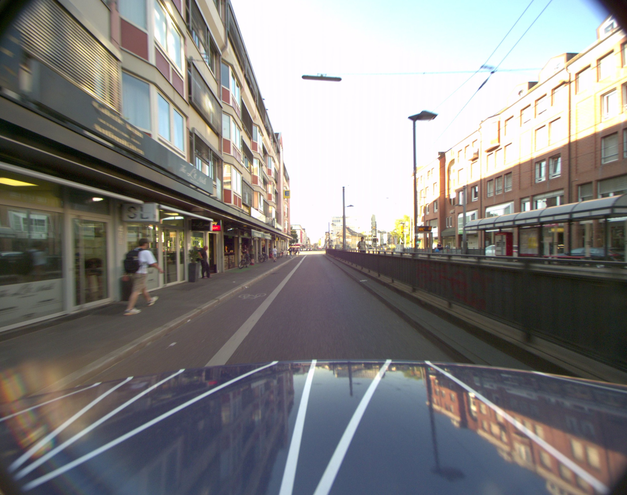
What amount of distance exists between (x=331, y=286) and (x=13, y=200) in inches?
380

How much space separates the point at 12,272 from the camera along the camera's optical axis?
480 cm

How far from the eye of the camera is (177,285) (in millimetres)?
8675

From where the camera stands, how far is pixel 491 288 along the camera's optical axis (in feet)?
9.59

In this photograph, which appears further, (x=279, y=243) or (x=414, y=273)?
(x=279, y=243)

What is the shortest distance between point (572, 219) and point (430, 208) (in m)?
34.3

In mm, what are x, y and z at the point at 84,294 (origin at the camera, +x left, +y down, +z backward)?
(6282, 1211, -6014)

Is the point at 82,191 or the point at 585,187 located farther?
the point at 585,187

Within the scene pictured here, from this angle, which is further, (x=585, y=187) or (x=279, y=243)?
(x=279, y=243)

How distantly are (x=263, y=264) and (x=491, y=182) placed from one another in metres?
29.7

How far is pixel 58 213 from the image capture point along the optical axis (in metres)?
4.65

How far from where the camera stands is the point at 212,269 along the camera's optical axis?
12.5 metres

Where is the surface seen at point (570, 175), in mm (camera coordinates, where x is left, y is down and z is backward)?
(-22025, -6378, -18978)

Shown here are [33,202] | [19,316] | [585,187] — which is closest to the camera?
[19,316]

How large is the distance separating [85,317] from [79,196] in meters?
2.78

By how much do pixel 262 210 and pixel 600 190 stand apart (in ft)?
90.9

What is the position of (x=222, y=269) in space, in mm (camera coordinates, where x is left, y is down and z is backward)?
(5272, 1140, -12605)

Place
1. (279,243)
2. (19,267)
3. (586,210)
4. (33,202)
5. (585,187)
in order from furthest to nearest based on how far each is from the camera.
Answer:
(279,243) → (585,187) → (586,210) → (33,202) → (19,267)

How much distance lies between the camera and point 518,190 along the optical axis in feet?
78.0

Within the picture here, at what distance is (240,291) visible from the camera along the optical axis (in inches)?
335

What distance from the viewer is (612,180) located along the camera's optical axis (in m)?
16.5

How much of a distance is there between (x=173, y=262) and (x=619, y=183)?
1160 inches

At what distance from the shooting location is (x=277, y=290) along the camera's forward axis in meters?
8.63
